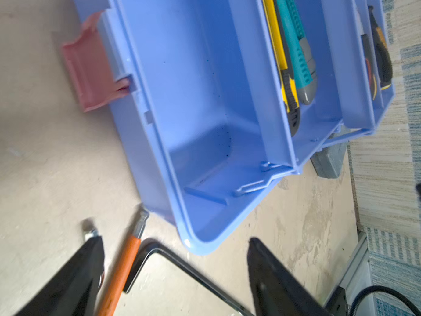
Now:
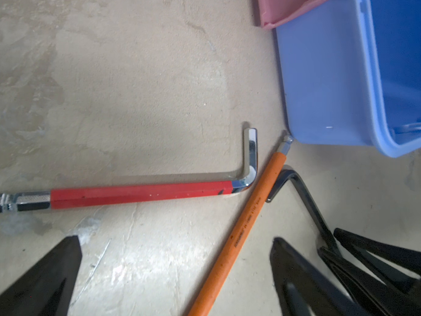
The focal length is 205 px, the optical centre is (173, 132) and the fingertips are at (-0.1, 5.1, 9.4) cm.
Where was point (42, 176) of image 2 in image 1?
out of view
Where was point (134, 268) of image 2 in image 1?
out of view
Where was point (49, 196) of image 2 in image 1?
out of view
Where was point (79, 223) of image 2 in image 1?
out of view
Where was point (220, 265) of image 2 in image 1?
out of view
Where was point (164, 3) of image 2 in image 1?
out of view
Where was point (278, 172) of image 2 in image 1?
[134, 258]
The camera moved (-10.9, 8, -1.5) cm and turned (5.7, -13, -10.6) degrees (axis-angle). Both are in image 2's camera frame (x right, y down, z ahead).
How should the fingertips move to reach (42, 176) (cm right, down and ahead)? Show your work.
In image 1: out of view, so can't triangulate
Depth by eye ≈ 12.4 cm
Right of the camera ≈ -7.9 cm
Down from the camera ≈ 2.5 cm
From the fingertips = (right, down, depth) − fingertips = (-7.9, 2.5, 12.4) − (-0.1, 5.1, 9.4) = (-7.8, -2.6, 3.0) cm
Between the fingers? no
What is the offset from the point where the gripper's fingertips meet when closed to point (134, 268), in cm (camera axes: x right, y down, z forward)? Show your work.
In image 1: out of view, so can't triangulate
Depth by eye ≈ 14.2 cm
Right of the camera ≈ -2.7 cm
Down from the camera ≈ 8.8 cm
From the fingertips = (right, down, depth) − fingertips = (-2.7, 8.8, 14.2) − (-0.1, 5.1, 9.4) = (-2.6, 3.7, 4.8) cm
Between the fingers? no
